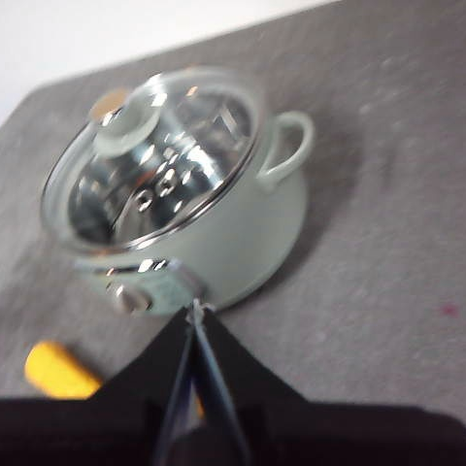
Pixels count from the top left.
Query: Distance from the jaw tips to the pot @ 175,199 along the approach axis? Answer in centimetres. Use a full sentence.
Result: Only counting the approach direction, the pot @ 175,199 is forward of the fingertip plane by 36.0 cm.
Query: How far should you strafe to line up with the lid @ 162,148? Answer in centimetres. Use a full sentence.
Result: The left/right displacement of the lid @ 162,148 relative to the tool tip is 3.9 cm left.
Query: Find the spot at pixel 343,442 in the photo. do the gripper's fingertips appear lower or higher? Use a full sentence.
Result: In the photo, the gripper's fingertips appear higher than the spot at pixel 343,442.
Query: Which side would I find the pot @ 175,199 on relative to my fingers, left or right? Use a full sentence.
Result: Relative to the end effector, the pot @ 175,199 falls on the left.
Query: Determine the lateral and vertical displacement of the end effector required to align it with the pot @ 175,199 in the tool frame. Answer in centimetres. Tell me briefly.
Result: Go 2.6 cm left and 7.3 cm down.
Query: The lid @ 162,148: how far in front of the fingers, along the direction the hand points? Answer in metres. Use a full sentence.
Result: In the gripper's forward direction, the gap from the tips to the lid @ 162,148 measures 0.370 m.
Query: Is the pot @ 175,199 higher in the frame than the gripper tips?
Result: Yes.
